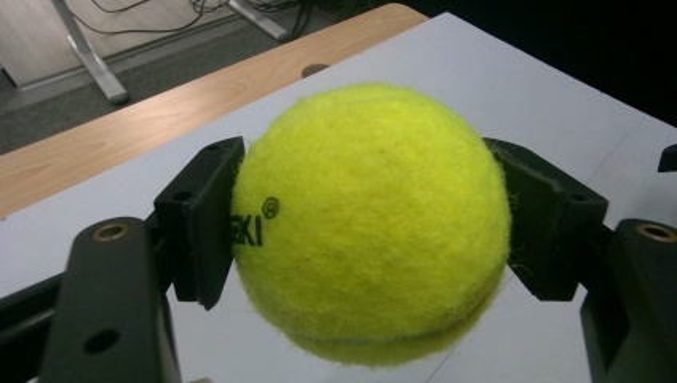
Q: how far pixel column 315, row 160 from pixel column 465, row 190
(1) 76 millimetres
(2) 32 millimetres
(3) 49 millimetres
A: 2
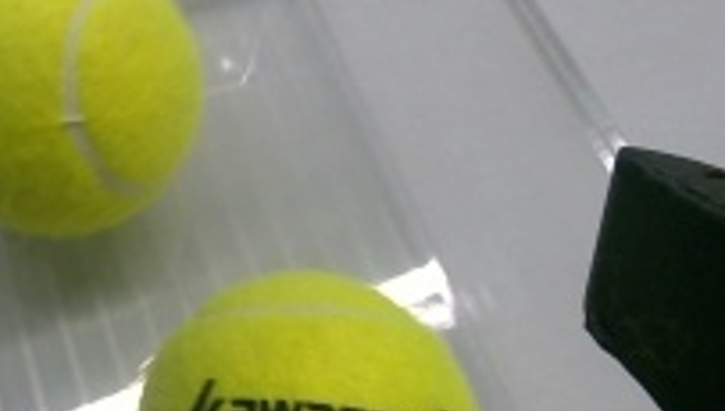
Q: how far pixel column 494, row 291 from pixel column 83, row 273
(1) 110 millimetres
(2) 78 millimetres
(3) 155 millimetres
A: 1
